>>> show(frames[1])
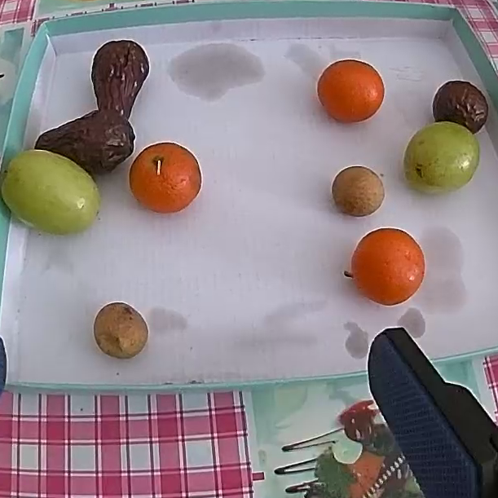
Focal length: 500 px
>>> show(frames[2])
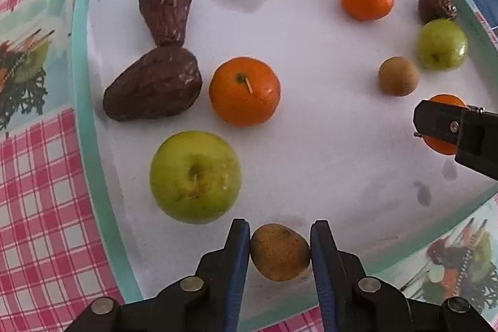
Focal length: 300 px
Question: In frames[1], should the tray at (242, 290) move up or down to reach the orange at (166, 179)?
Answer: up

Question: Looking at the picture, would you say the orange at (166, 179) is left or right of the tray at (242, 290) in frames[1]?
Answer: left

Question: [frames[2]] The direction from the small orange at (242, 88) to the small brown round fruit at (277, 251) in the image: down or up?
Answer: down

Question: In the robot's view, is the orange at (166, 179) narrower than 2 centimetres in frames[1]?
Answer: no

